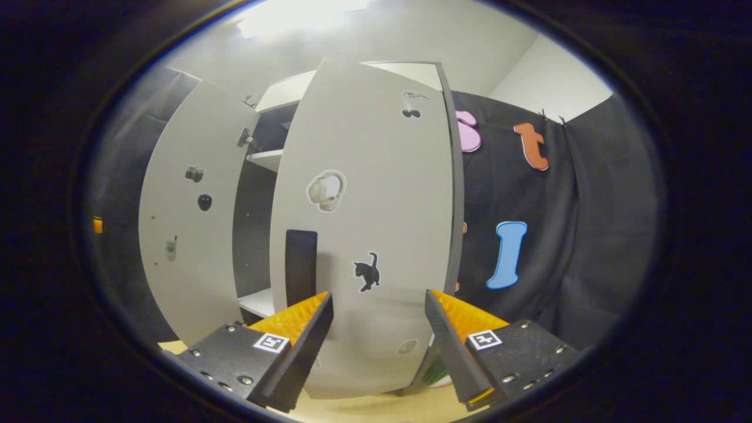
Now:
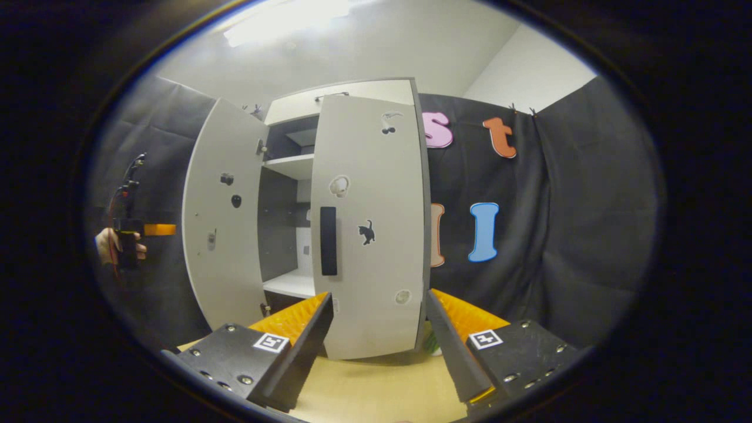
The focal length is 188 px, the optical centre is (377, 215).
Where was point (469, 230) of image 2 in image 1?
[492, 253]
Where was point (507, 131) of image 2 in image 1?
[539, 140]
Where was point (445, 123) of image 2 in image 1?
[472, 124]
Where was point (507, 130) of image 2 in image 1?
[539, 138]
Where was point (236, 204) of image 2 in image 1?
[204, 206]
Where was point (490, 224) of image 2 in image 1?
[515, 247]
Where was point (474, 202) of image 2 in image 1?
[501, 221]
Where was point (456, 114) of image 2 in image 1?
[485, 115]
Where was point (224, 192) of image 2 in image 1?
[190, 191]
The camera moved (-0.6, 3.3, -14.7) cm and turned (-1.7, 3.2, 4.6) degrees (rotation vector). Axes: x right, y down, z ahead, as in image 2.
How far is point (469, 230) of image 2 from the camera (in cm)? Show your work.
Same point in image 1: (492, 253)
Lens distortion: too large to triangulate
Estimated depth ≈ 78.9 cm
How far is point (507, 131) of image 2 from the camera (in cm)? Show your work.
Same point in image 1: (539, 140)
Lens distortion: too large to triangulate
Estimated depth ≈ 75.3 cm
